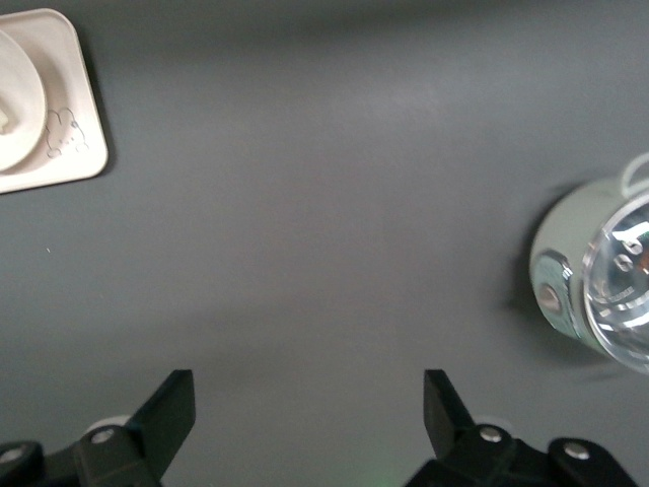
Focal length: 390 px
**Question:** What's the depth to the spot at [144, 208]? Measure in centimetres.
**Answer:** 57.2 cm.

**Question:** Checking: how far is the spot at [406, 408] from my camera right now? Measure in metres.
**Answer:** 0.632 m.

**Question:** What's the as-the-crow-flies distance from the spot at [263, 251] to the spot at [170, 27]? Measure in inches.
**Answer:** 13.1 in.

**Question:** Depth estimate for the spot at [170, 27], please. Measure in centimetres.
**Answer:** 53.1 cm.

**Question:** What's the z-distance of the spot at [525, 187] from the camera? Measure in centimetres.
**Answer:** 57.4 cm.

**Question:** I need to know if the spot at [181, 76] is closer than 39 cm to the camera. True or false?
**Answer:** False.

